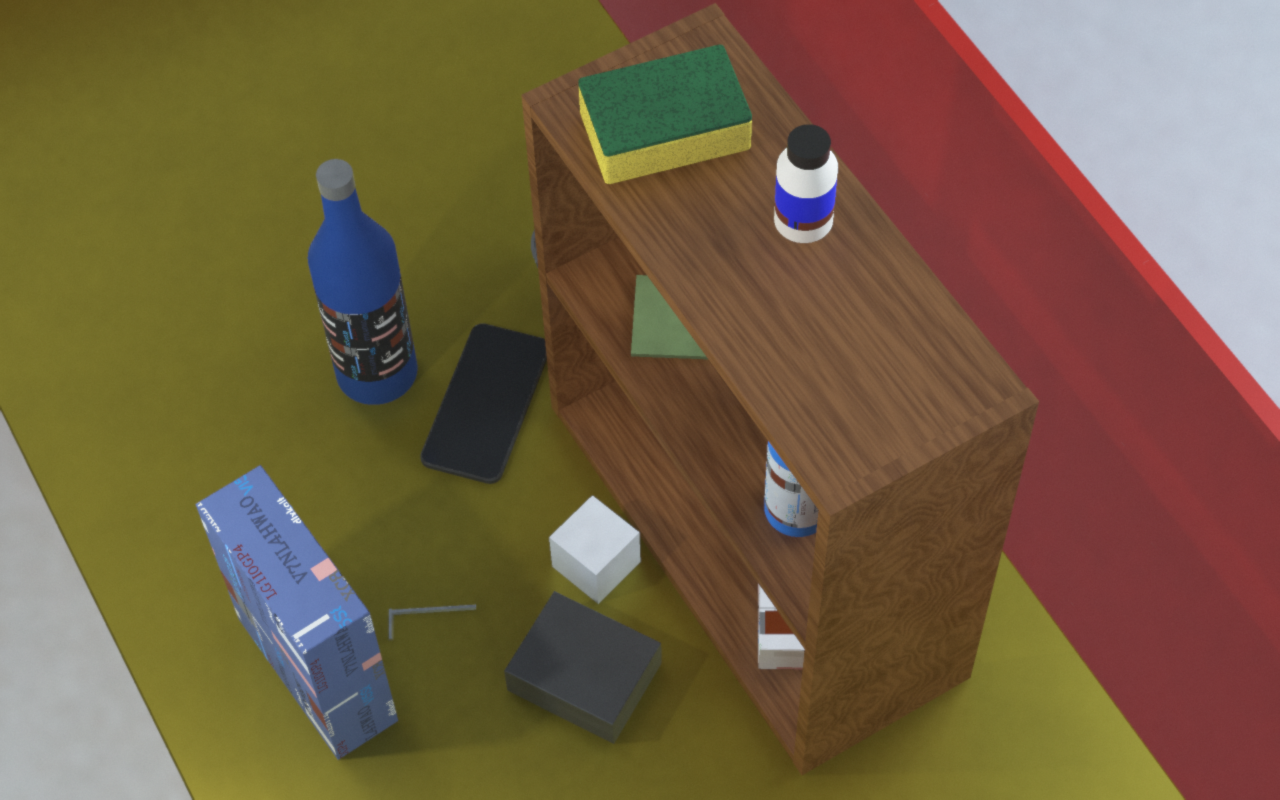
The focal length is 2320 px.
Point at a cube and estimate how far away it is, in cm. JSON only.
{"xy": [595, 549], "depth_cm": 198.6}
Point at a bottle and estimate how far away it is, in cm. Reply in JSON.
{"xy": [360, 294], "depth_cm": 197.7}
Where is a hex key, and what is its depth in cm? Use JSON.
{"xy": [422, 610], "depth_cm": 201.5}
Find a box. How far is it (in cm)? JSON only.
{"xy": [299, 611], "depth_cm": 178.8}
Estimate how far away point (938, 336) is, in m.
1.62
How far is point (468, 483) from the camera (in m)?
2.08
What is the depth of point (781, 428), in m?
1.58
